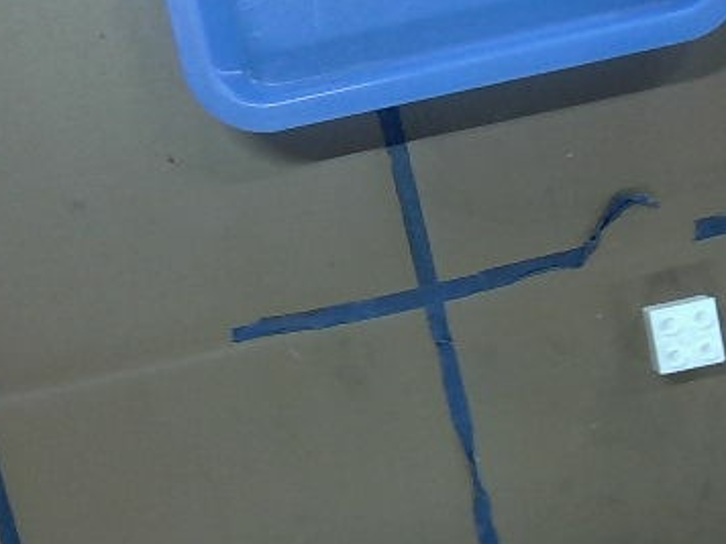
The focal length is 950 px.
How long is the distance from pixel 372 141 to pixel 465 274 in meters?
0.080

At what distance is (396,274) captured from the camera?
0.476 metres

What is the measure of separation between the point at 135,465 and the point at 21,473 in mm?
59

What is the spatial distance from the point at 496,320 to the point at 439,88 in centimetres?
11.8

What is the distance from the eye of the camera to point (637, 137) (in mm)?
459

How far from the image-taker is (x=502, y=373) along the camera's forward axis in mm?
472

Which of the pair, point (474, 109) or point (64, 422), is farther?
point (64, 422)

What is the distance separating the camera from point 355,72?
1.532 feet

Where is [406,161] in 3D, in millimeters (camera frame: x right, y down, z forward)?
(22, -54, 472)

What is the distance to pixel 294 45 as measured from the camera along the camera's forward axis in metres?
0.474

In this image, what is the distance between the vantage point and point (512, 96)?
464 mm

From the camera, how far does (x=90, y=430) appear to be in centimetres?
49.7

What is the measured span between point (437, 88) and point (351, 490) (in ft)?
0.672

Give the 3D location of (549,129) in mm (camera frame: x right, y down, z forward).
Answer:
(92, -70, 463)

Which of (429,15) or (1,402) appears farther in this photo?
(1,402)

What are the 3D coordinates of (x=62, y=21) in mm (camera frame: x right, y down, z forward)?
(-145, -122, 488)

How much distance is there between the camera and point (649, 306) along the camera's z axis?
0.458 meters

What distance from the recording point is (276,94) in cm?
45.6

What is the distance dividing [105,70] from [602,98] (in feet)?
0.800

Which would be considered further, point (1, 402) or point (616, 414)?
point (1, 402)

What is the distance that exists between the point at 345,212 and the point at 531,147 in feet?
0.319
